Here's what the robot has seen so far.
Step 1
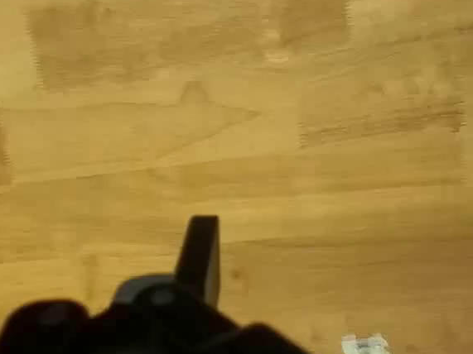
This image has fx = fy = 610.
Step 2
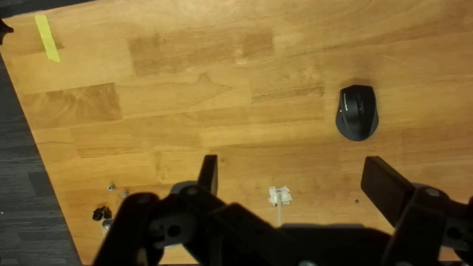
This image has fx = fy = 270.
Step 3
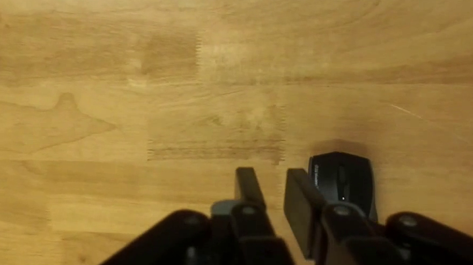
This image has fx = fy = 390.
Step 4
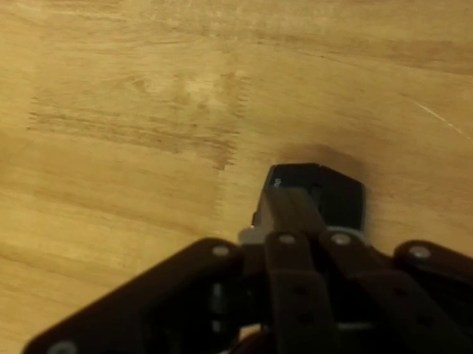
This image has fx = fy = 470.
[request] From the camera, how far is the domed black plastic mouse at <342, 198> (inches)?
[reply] Approximately 10.3 inches
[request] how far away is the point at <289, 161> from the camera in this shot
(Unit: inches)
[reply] Approximately 11.3 inches
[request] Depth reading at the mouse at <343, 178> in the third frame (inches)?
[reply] Approximately 14.0 inches
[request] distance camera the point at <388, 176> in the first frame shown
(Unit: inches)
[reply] Approximately 20.2 inches
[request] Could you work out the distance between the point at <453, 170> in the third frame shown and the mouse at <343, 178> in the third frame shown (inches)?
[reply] Approximately 4.2 inches
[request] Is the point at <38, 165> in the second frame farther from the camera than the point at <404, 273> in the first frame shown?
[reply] Yes
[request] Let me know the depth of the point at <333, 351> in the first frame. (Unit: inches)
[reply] Approximately 22.5 inches
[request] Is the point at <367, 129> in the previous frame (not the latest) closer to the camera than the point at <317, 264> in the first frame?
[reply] Yes
